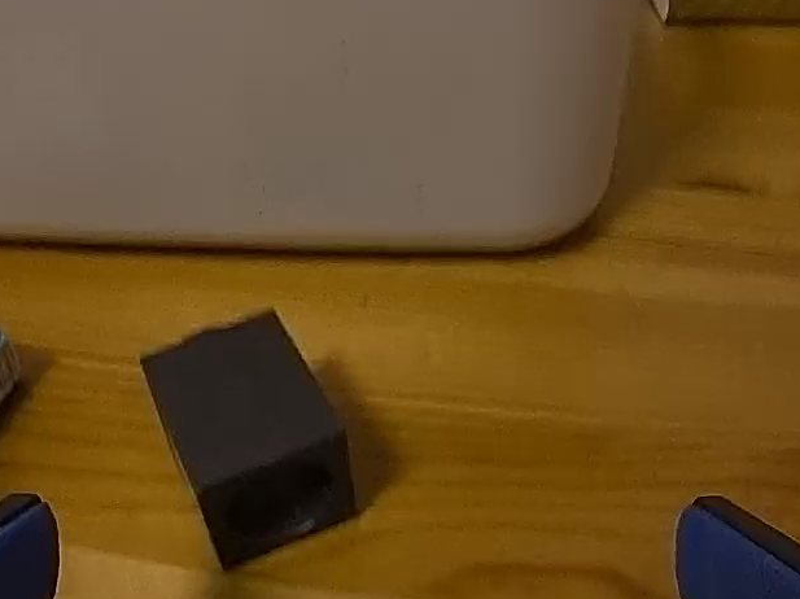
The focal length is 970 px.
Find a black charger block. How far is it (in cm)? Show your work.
Location: (248, 419)
Opposite edges: (211, 329), (300, 538)
Apparent size = √((300 − 211)² + (538 − 329)²) = 227 px
Real size ≈ 4.9 cm
Depth = focal length × real size / apparent size = 970 × 4.9 / 227 = 20.9 cm
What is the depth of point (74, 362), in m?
0.25
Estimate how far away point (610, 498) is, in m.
0.21
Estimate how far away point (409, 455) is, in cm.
22.2
